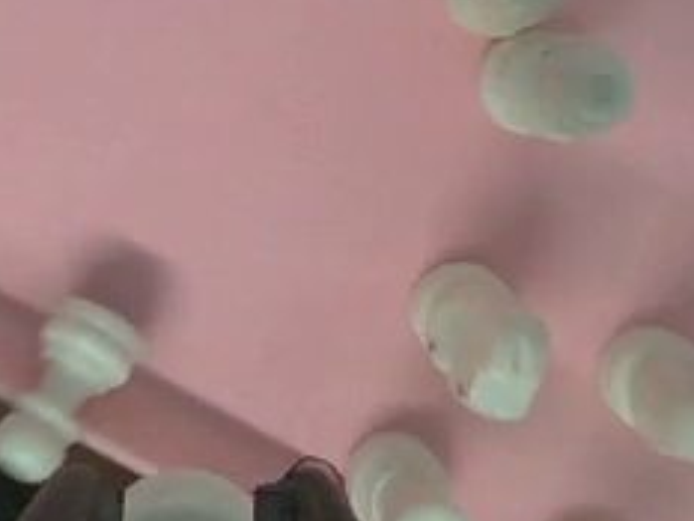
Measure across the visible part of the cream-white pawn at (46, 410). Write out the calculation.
Actual size ≈ 2.9 cm
Edge pixels: (5, 472), (111, 314)
Size in the image = sqrt((111 - 5)^2 + (472 - 314)^2) = 190 px
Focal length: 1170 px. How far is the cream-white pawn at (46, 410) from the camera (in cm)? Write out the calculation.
Depth = focal length * actual size / size in the image = 1170 * 2.9 / 190 = 17.9 cm
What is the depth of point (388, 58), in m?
0.20
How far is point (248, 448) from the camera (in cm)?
19.8
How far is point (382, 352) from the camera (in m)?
0.20
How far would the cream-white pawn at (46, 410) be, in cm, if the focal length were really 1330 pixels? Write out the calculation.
Depth = focal length * actual size / size in the image = 1330 * 2.9 / 190 = 20.3 cm
